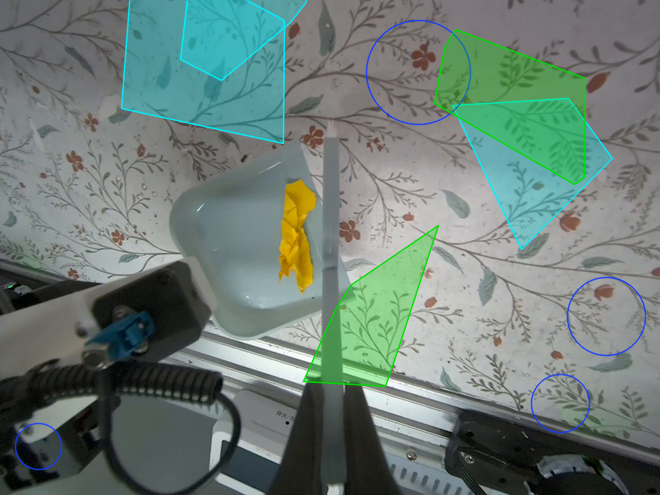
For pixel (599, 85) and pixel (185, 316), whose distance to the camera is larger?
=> Pixel (599, 85)
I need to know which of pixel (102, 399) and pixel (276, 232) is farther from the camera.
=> Pixel (276, 232)
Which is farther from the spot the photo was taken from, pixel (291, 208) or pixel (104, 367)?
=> Pixel (291, 208)
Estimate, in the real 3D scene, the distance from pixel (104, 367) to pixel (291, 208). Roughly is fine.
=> Roughly 6 in
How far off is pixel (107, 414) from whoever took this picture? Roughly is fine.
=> Roughly 4 in
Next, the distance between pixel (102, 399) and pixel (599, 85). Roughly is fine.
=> Roughly 11 in
